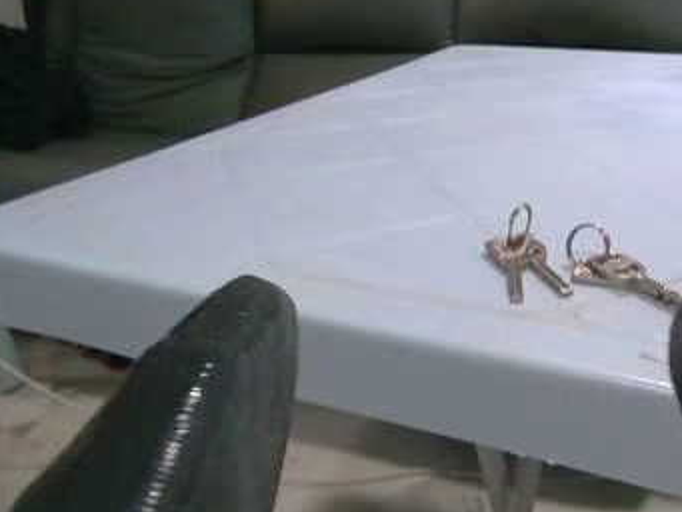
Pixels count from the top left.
which one closer to camera, the keys at (613, 269) or the spot at pixel (43, 253)?
The keys at (613, 269)

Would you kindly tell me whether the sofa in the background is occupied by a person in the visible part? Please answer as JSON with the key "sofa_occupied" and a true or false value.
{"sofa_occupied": false}

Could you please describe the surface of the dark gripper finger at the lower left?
It is dark and glossy, with a row of small bright highlights along its ridged surface.

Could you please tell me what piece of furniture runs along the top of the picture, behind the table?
A dark sofa

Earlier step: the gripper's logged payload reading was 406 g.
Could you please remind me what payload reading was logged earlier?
406 g

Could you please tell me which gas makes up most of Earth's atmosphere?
Nitrogen

